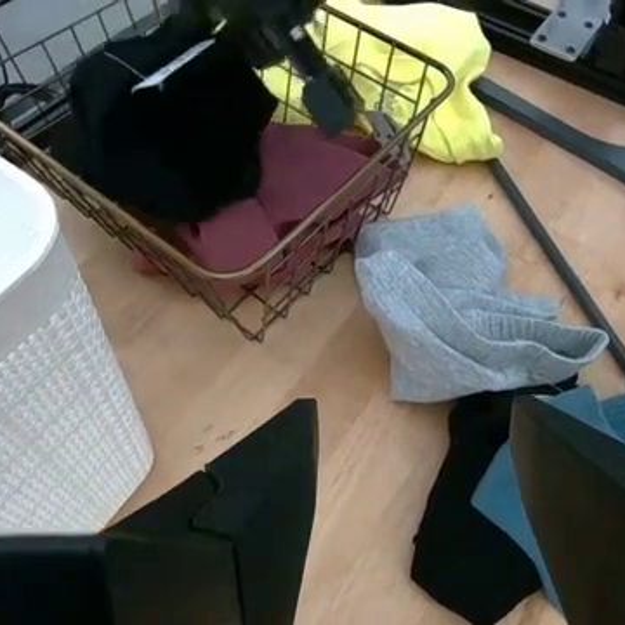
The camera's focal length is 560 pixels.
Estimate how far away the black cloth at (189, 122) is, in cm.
34.1
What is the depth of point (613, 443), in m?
0.08
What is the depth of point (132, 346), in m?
0.38
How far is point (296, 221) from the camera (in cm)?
39.1
